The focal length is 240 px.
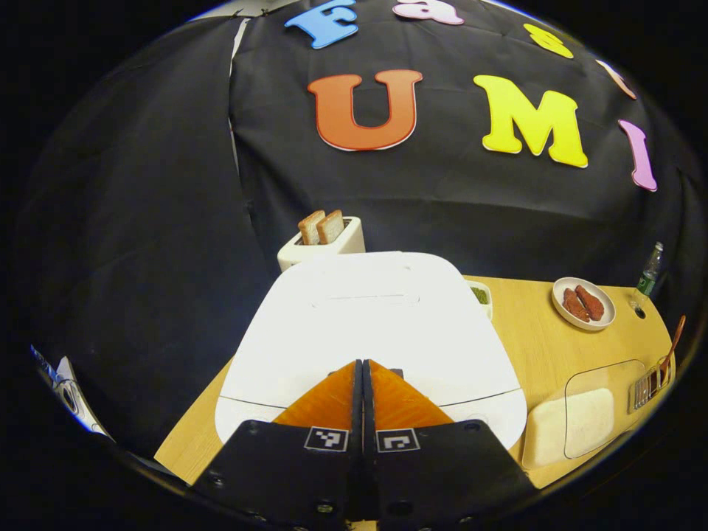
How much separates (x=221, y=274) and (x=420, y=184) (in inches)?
27.09

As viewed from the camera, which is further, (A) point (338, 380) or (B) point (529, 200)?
(B) point (529, 200)

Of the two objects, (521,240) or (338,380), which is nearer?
(338,380)

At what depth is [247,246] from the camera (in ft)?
2.436

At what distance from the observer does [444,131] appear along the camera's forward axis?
51.8 centimetres

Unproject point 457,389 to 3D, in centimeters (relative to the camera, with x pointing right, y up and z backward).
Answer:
(7.0, -9.8, -13.0)

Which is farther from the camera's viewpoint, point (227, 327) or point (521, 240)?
point (227, 327)

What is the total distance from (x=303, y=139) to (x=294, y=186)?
6.86 inches

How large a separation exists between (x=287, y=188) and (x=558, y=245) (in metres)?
0.916

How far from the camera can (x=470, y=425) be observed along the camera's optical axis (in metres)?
0.061

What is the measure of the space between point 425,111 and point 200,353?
111.0 centimetres

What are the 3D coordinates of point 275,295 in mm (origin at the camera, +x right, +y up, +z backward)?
(-86, -37, -246)

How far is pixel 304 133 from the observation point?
600mm

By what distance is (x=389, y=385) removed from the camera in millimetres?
114

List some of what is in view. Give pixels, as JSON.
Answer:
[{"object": "white rice cooker", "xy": [372, 324]}]

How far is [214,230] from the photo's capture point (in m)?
0.630

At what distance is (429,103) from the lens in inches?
19.04

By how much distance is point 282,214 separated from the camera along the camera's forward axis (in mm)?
757
